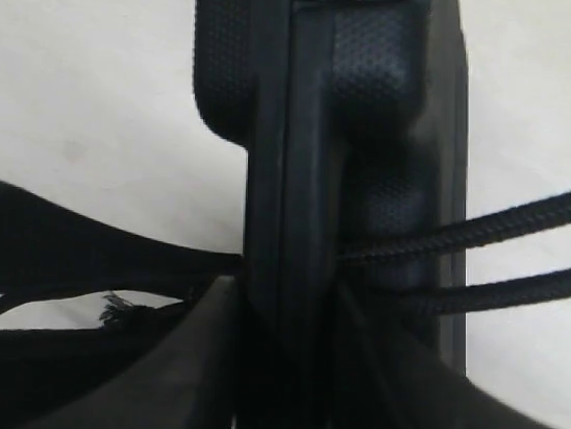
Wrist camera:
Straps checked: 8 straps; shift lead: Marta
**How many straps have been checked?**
8 straps

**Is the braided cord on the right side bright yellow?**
No, it's black.

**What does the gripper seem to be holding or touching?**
The blurry dark jaws at the bottom seem to be at the black textured object, but it isn't clear whether they are gripping it.

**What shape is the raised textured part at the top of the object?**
Blocky with rounded corners

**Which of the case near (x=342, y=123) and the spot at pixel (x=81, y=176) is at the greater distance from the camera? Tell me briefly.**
The spot at pixel (x=81, y=176) is further.

